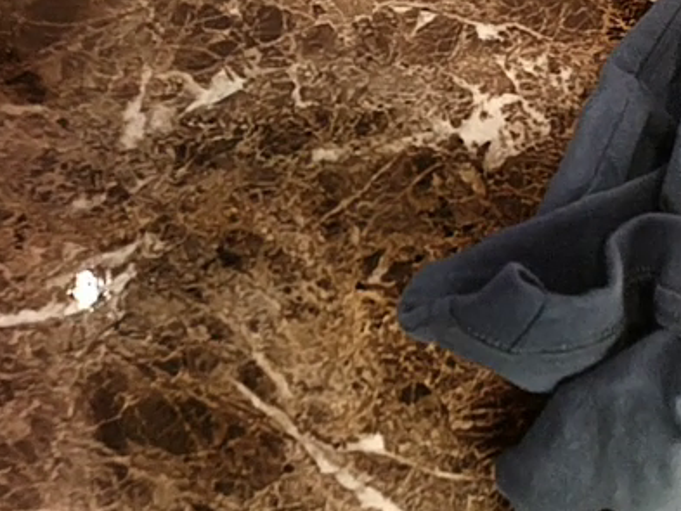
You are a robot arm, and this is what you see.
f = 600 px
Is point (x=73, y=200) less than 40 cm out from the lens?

yes

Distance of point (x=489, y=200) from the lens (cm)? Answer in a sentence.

Seen from the camera, point (x=489, y=200) lies at a depth of 19.2 cm.

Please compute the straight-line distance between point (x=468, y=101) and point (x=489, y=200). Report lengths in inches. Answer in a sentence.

The direct distance between point (x=468, y=101) and point (x=489, y=200) works out to 1.3 in.

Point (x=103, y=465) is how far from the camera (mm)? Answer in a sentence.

The depth of point (x=103, y=465) is 175 mm.

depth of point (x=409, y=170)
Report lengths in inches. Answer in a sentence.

Looking through the camera, point (x=409, y=170) is about 7.5 in away.

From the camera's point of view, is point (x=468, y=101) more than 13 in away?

no

